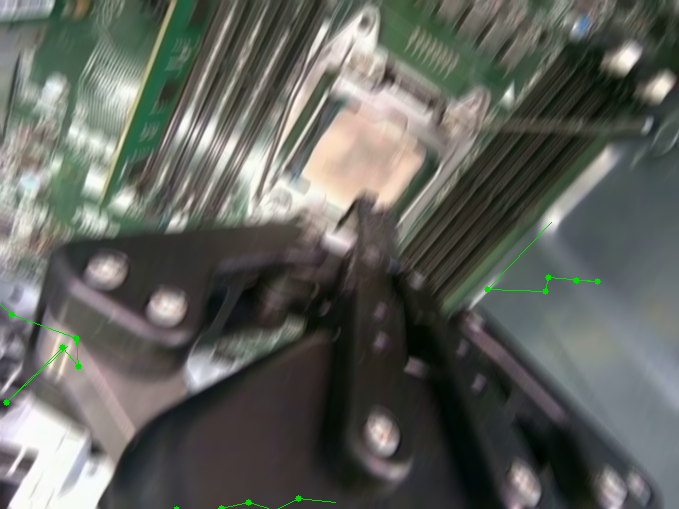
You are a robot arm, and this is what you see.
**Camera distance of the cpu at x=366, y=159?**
178 mm

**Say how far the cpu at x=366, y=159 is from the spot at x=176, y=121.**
79 mm

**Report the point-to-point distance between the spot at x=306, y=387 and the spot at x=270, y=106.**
129 mm

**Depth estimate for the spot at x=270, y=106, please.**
170 mm

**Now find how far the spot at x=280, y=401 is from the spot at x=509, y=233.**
173 mm

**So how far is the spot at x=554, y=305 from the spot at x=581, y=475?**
110 mm

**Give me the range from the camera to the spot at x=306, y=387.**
73 mm

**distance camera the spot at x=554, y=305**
178 mm

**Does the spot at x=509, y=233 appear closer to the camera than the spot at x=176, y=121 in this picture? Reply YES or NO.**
NO

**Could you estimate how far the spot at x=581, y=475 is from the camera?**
80 mm

